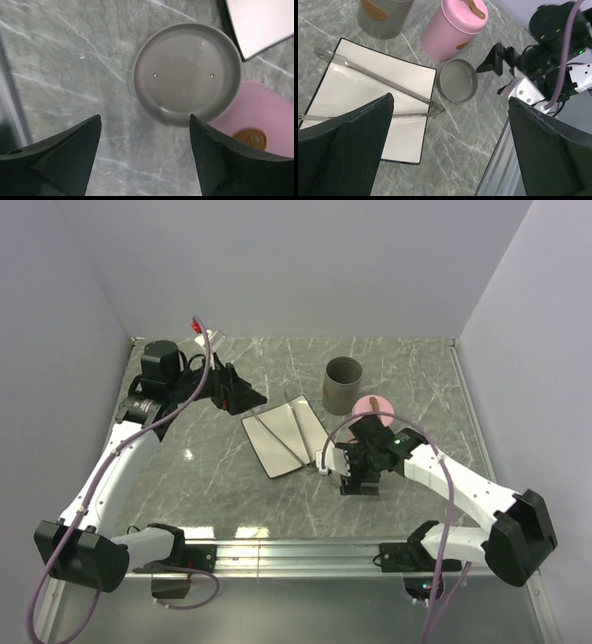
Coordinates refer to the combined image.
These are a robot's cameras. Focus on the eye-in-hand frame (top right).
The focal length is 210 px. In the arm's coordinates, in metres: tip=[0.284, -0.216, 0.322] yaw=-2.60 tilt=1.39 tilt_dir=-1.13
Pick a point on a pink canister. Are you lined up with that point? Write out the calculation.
Pink canister: at (454, 22)
Spot straight below the gripper: (381, 150)
Offset right in the picture ≈ 0.076 m
Offset up in the picture ≈ 0.232 m
Picture right, in the arm's axes = (cos(yaw), sin(yaw)) = (cos(-2.60), sin(-2.60)) = (-0.857, -0.516)
Picture up, in the arm's axes = (-sin(yaw), cos(yaw)) = (0.516, -0.857)
Move = offset right × picture right + offset up × picture up = 0.076 × (-0.857, -0.516) + 0.232 × (0.516, -0.857) = (0.055, -0.238) m
Target = tip + move = (0.284, -0.216) + (0.055, -0.238) = (0.339, -0.454) m
Distance to move = √(0.055² + (-0.238)²) = 0.244 m
Lined up (within 0.02 m)? 0.244 ≥ 0.02, so no
